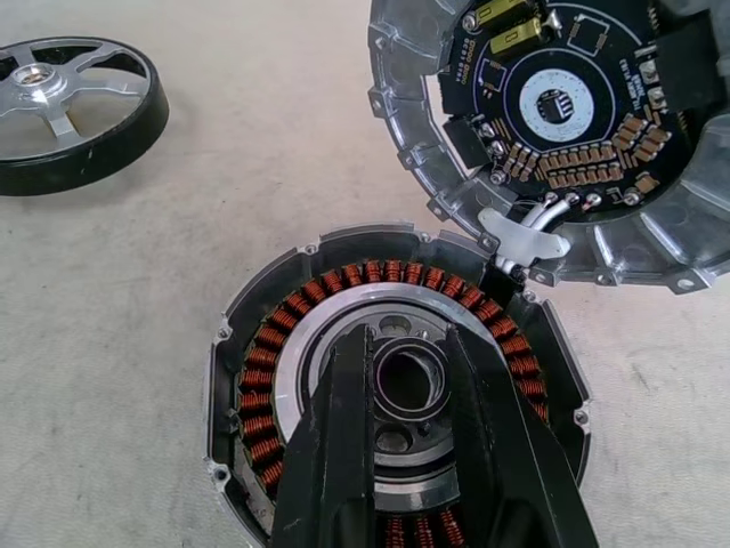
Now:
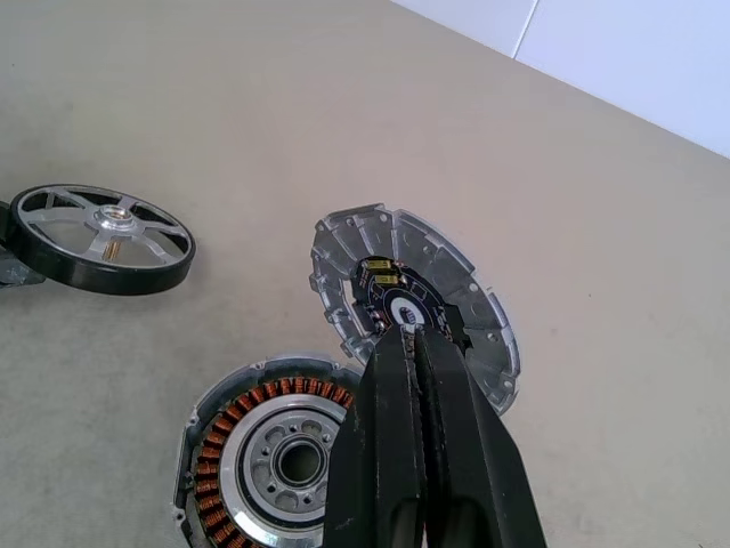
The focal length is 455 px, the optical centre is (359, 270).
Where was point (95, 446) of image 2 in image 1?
[112, 372]
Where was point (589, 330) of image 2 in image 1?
out of view
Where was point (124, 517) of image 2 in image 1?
[155, 463]
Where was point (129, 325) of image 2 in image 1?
[149, 221]
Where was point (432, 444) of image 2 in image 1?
on the gripper
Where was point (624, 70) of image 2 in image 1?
out of view
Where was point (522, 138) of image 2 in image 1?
out of view
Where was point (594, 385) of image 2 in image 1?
out of view
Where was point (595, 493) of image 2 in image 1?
out of view
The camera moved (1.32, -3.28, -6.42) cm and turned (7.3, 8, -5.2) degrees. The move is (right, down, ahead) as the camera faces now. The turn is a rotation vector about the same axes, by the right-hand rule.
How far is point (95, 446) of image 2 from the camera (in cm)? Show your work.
Same point in image 1: (112, 372)
Lens distortion: small
With the camera's turn undone = (112, 372) rotated by (-7.3, -8, 5.2) degrees = (-2, 419)
Shift in x = -2 − 95 = -97 px
Pixels from centre = -2 − 359 = -361 px
Depth = (focal length × move right − pixels from centre × move ahead) / shift = (455 × 1.32 − (-361) × (-6.42)) / (-97) = (600.6 − 2317.62) / (-97) = -1717.02 / (-97) = 17.7 cm
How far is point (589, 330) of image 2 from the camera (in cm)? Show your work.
Same point in image 1: out of view, so can't triangulate
Depth by eye ≈ 28.2 cm
